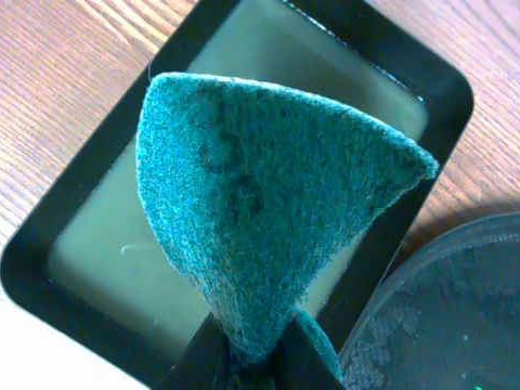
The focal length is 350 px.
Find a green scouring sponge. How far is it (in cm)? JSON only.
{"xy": [273, 169], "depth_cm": 6.8}
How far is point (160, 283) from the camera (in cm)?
22.8
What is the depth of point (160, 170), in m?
0.075
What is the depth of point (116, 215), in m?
0.228
